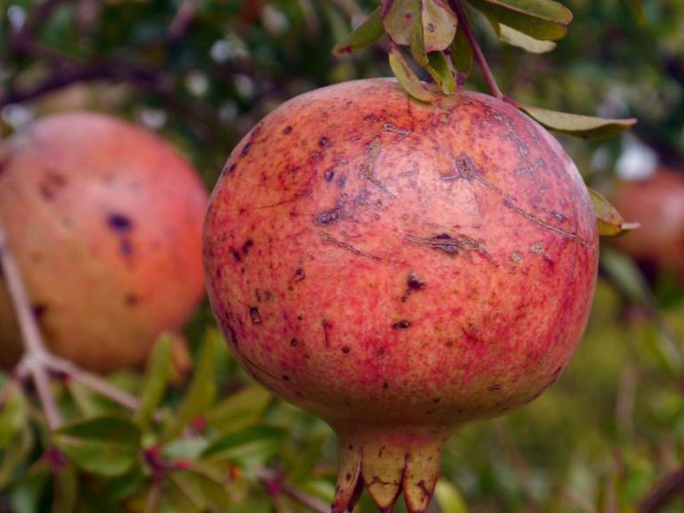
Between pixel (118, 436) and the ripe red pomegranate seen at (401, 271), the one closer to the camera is the ripe red pomegranate seen at (401, 271).
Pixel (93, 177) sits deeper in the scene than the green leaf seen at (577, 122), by 0.151 meters.
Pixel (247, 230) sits 0.341 meters from the camera.
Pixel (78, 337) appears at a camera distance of 0.502 meters.
